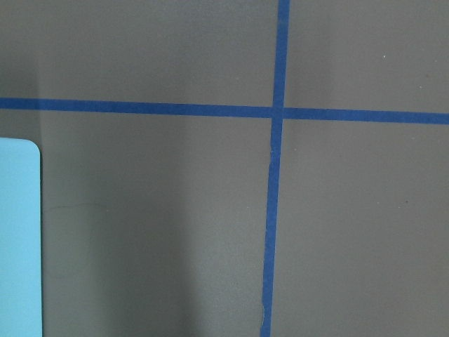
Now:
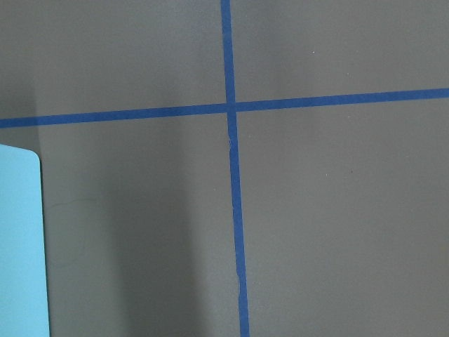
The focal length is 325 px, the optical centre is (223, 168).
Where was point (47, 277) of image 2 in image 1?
[42, 288]
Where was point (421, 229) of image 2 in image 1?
out of view
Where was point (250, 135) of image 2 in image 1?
[295, 148]
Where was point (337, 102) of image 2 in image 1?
[402, 120]
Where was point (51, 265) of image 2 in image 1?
[48, 276]
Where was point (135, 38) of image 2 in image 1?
[168, 14]
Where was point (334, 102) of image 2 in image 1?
[399, 120]
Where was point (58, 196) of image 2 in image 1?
[60, 198]
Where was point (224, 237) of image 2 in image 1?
[252, 262]
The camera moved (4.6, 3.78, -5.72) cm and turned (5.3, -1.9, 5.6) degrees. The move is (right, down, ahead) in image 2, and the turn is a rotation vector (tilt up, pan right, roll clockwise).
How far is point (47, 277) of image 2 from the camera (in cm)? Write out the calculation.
Same point in image 1: (42, 288)
Lens distortion: small
Corrected for the turn = (42, 288) rotated by (-5.3, 1.9, -5.6) degrees = (63, 338)
Disparity in y = 338 - 277 = 61 px
Pixels from centre = 338 - 168 = 170 px
Depth = (focal length × move down - pixels from centre × move ahead) / disparity = (325 × 3.78 - 170 × (-5.72)) / 61 = (1228.5 - (-972.4)) / 61 = 2200.9 / 61 = 36.1 cm
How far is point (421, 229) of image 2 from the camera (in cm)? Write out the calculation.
Same point in image 1: out of view, so can't triangulate
Depth ≈ 34.9 cm
